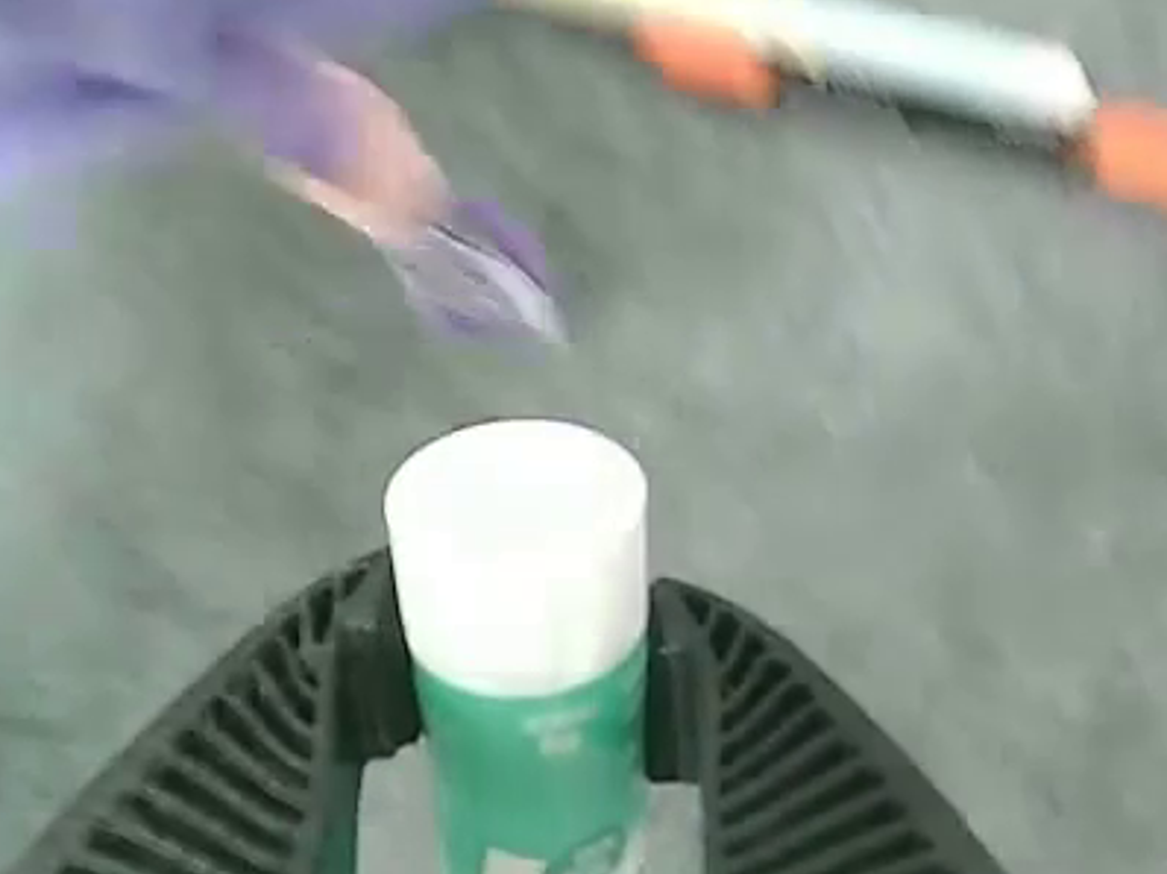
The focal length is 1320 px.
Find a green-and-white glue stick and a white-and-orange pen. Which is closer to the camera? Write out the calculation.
Green-and-white glue stick: at (526, 772), depth ≈ 11.9 cm
White-and-orange pen: at (828, 54), depth ≈ 29.5 cm
Compare the depths: 11.9 < 29.5
Closer to the camera: green-and-white glue stick
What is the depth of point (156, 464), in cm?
29.1
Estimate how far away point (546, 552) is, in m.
0.110
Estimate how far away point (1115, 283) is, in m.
0.297
